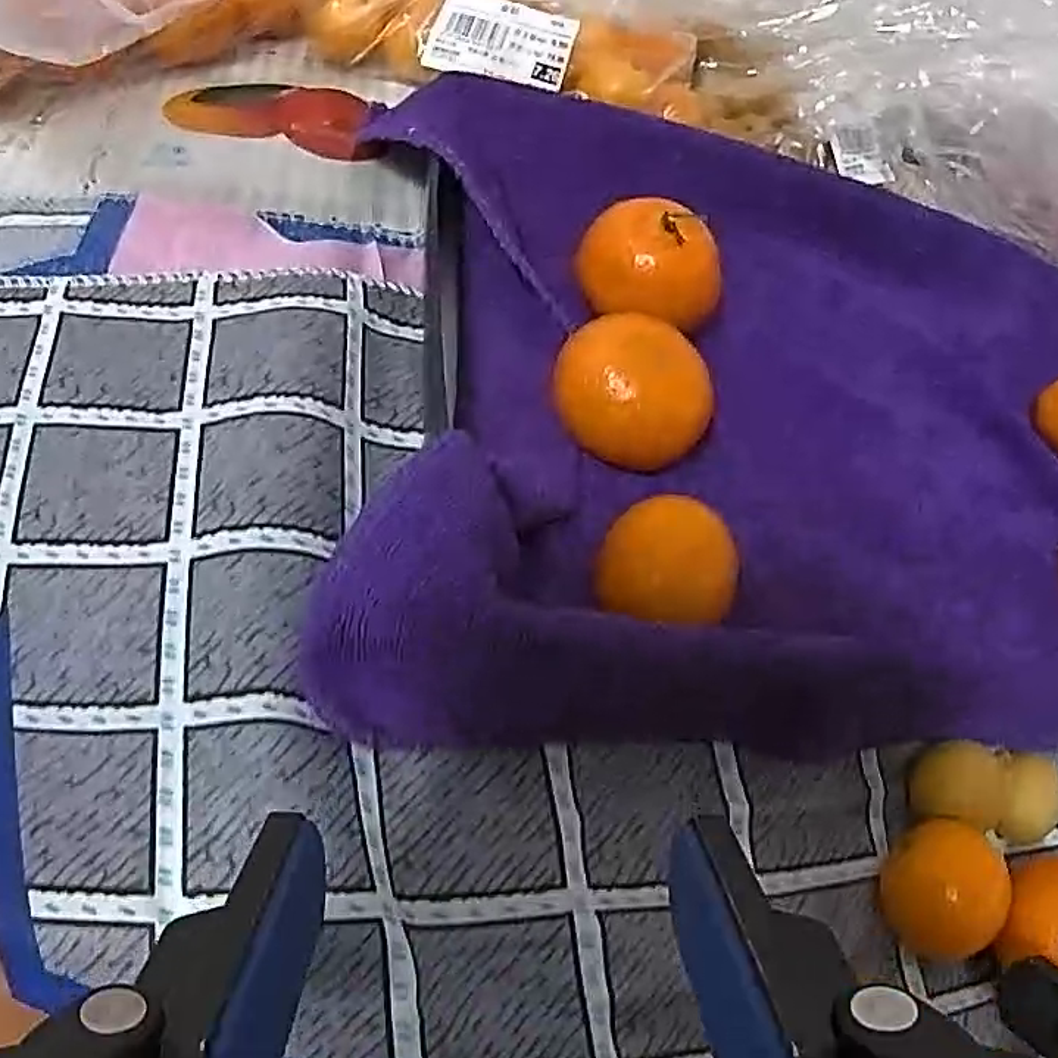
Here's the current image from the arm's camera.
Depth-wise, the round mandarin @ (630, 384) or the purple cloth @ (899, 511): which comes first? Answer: The round mandarin.
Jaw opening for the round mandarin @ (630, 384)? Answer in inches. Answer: 1.6 inches.
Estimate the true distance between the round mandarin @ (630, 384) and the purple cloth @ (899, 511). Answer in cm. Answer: 10.5 centimeters.
